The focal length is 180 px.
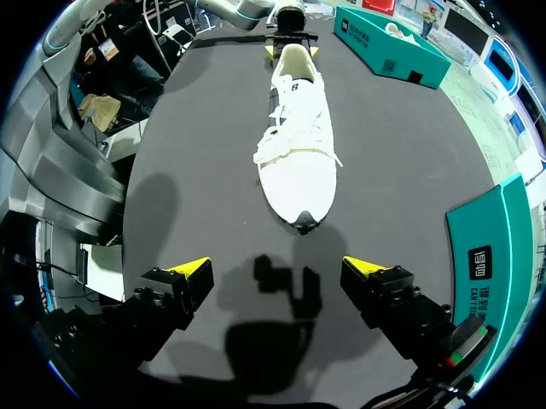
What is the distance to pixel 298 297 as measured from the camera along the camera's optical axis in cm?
20.9

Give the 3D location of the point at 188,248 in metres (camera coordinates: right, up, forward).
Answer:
(-0.131, -0.078, 0.240)

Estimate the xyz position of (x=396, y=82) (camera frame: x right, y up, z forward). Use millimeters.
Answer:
(343, 327, 356)

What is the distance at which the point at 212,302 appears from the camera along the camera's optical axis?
21.1 centimetres

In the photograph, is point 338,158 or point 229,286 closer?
point 229,286

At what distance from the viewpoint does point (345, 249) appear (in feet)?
0.75

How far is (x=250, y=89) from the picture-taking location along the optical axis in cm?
35.1

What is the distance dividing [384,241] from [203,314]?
0.933 feet

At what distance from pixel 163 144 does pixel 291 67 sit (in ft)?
0.95

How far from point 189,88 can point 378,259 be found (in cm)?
55.7

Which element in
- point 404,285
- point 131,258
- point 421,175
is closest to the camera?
point 404,285

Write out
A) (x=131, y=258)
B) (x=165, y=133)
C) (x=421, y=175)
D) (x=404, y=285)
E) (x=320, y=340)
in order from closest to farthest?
1. (x=404, y=285)
2. (x=320, y=340)
3. (x=131, y=258)
4. (x=421, y=175)
5. (x=165, y=133)

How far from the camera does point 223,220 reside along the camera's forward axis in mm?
252

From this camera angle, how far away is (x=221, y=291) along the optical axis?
0.710 ft

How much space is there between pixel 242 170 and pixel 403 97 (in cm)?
44.2

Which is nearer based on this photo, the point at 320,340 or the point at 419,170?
the point at 320,340

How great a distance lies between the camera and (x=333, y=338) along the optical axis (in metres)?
0.18

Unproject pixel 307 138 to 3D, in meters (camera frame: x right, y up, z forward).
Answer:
(0.036, 0.067, 0.201)

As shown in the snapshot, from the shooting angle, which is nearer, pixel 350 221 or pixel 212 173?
pixel 350 221

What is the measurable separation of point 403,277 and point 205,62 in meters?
0.66

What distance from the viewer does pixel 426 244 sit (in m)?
0.21

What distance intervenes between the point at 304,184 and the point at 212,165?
0.17 metres

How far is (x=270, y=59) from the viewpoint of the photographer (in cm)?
40.1
